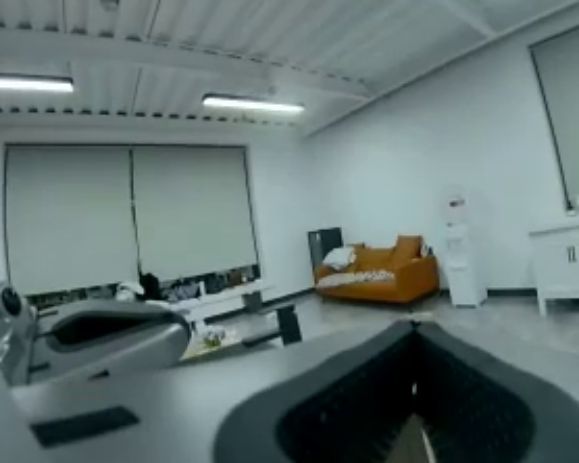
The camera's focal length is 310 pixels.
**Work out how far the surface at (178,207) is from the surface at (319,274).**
Around 234.1 centimeters, point to point.

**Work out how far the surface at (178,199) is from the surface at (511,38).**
Around 495.5 centimeters, point to point.

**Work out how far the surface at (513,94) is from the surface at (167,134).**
Around 469.2 centimeters, point to point.

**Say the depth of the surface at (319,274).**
486.3 centimeters.

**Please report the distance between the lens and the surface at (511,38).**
222.0 centimeters.

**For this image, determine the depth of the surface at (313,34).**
Roughly 267.3 centimeters.

